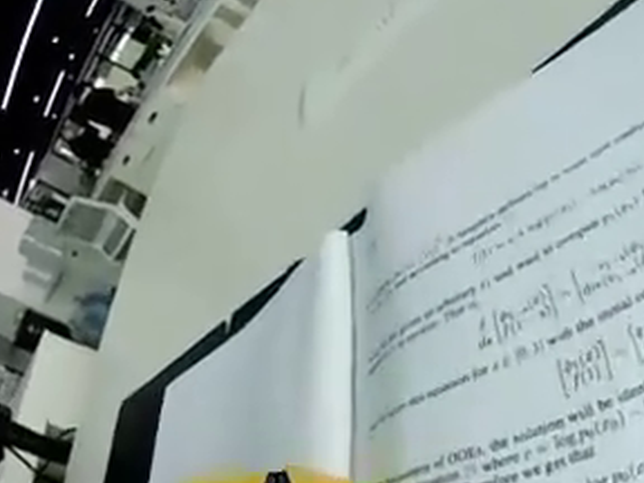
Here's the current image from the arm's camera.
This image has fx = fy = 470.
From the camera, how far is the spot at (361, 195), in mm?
Approximately 201 mm.
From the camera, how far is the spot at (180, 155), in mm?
Approximately 678 mm.
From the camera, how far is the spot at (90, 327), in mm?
Approximately 3422 mm.
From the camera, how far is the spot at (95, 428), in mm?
Approximately 411 mm.
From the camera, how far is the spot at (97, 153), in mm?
Approximately 4553 mm.
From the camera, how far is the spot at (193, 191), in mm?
Approximately 486 mm.
